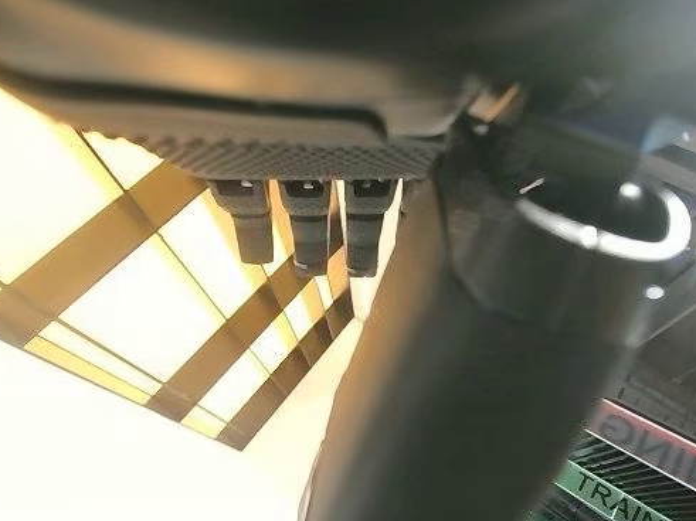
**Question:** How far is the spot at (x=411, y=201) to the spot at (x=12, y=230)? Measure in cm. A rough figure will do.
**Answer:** 81

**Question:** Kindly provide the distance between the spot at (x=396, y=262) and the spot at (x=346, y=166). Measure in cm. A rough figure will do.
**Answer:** 2

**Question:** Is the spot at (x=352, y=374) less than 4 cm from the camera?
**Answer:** No

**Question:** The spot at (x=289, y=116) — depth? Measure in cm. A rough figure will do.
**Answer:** 6

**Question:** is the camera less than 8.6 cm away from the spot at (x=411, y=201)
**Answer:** Yes

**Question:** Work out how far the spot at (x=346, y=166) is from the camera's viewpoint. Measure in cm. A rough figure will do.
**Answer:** 7

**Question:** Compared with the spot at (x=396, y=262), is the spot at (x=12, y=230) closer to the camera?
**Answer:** No

